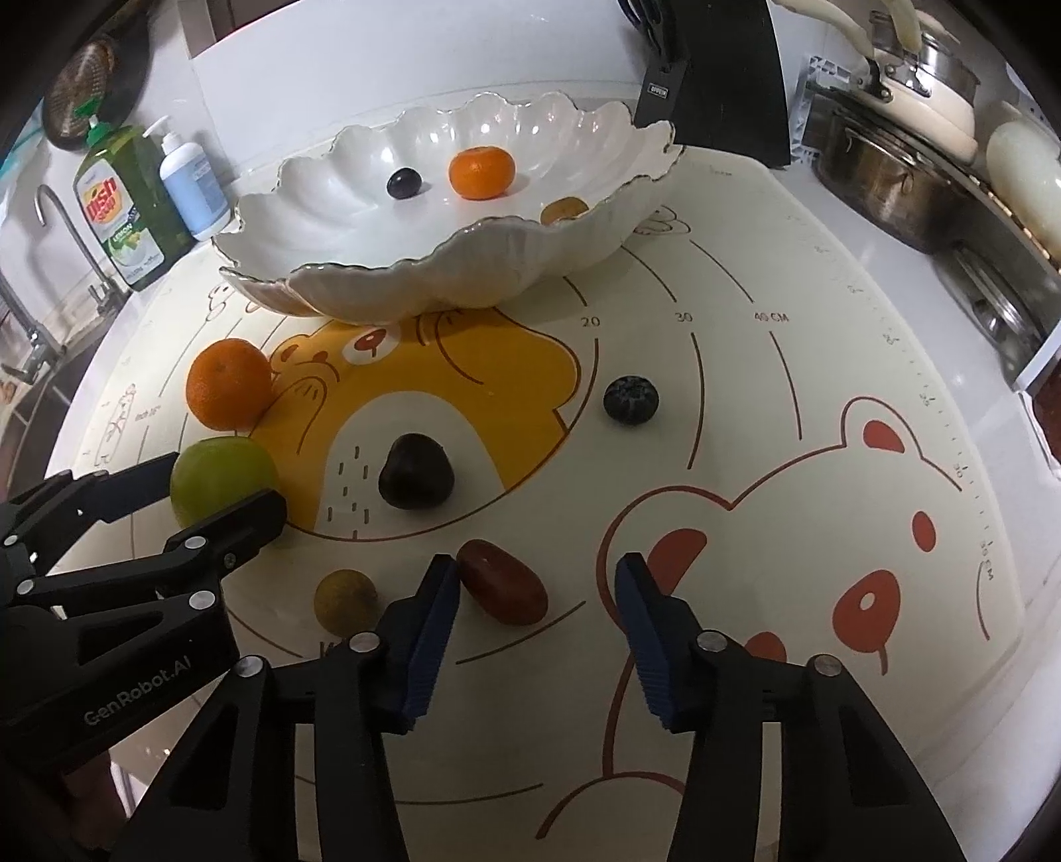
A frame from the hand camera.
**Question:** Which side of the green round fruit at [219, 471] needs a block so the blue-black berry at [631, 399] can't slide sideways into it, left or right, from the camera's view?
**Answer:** right

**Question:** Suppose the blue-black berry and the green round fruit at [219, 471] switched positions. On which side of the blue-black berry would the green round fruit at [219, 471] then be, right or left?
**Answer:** right

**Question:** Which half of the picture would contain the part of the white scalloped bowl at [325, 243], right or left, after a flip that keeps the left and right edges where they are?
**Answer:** left

